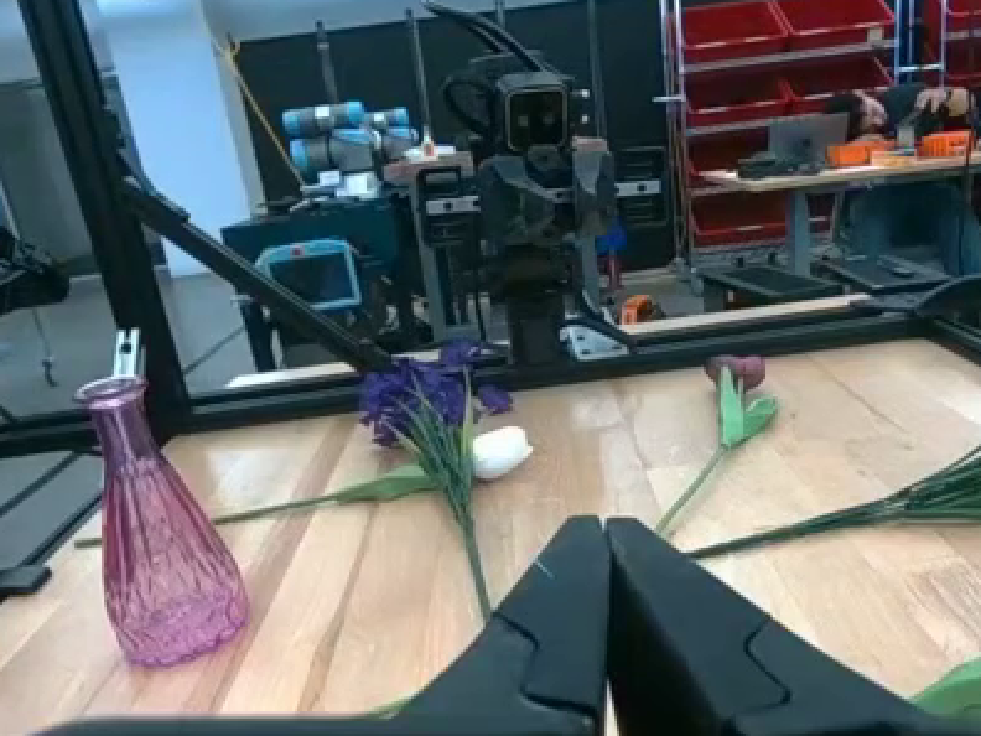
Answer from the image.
- the stem at pixel column 689, row 491 offset left or right of the gripper: right 9.1 cm
- jaw tips to the stem at pixel column 689, row 491 forward along the tool axis: 36.8 cm
